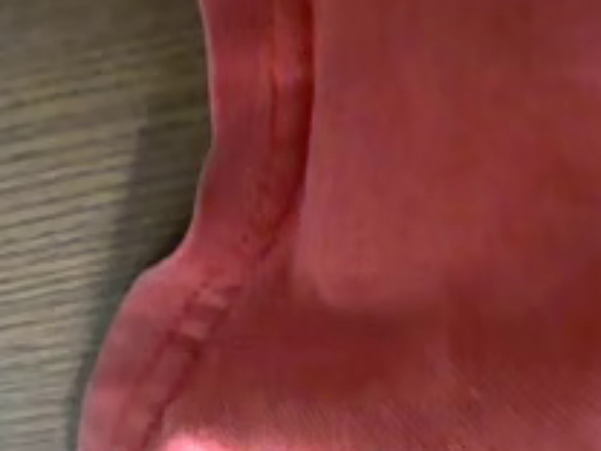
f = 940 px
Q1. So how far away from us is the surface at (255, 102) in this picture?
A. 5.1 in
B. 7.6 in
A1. A

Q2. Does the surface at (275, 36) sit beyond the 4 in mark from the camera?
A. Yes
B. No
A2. A

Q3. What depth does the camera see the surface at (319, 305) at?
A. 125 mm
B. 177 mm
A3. A

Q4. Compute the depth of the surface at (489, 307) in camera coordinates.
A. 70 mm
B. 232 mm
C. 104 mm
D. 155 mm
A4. C

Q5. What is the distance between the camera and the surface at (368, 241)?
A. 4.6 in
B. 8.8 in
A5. A

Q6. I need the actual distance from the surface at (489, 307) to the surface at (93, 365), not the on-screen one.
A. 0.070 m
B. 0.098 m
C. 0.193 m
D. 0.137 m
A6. A

